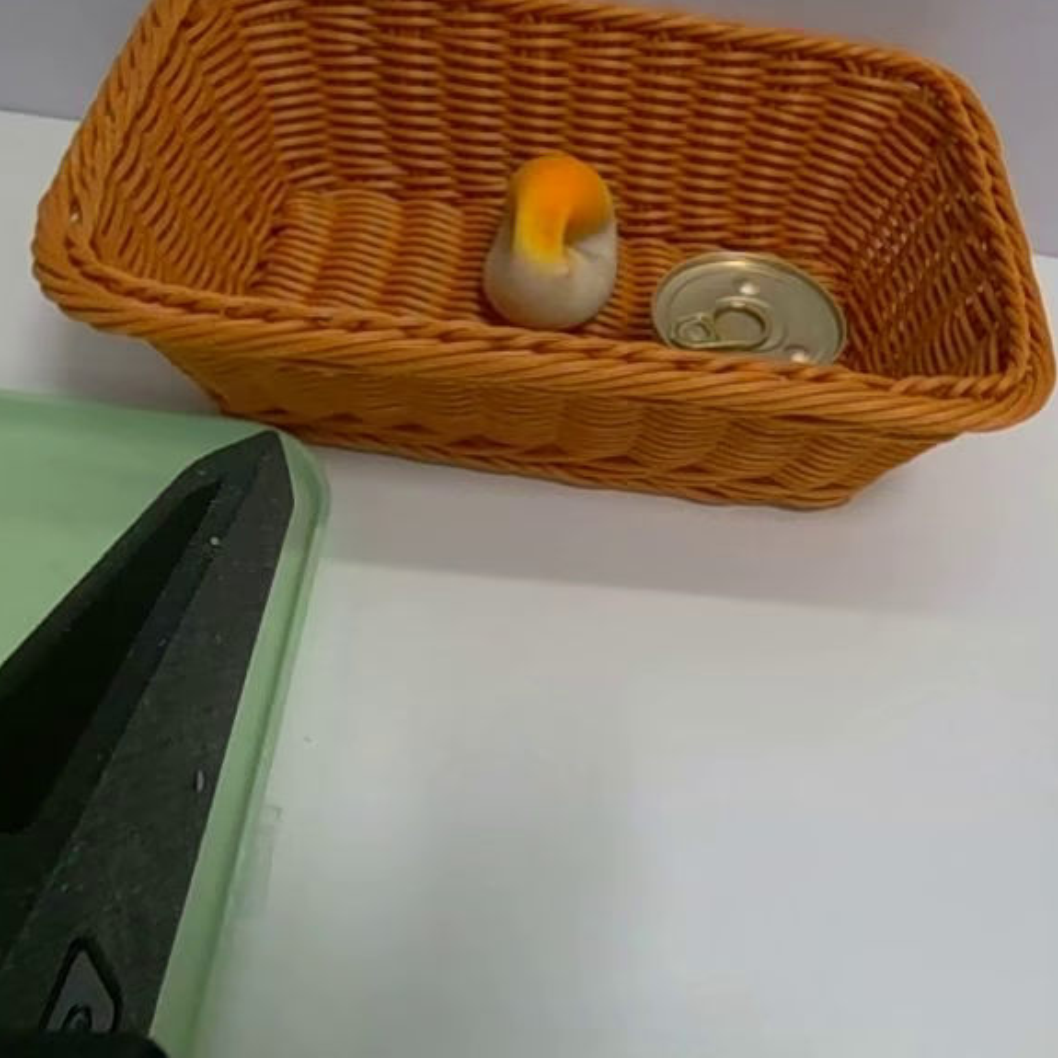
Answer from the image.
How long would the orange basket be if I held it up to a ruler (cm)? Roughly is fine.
approx. 30 centimetres

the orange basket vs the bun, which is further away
the bun

